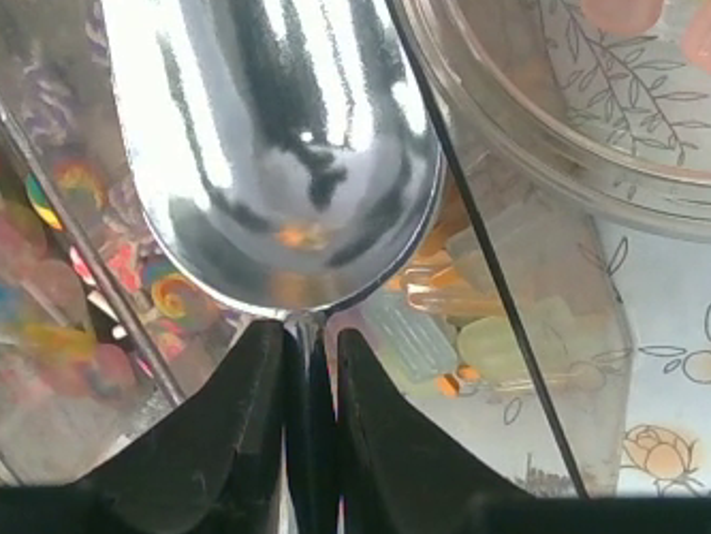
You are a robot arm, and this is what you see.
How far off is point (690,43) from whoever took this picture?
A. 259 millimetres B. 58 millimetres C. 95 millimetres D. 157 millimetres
D
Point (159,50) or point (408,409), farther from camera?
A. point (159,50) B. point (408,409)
A
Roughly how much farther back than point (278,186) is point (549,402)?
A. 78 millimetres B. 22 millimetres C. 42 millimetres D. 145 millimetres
A
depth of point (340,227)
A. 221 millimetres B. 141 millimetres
B
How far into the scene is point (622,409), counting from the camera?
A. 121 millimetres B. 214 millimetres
B
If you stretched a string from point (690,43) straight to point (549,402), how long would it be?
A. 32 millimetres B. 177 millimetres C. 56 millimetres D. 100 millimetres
D
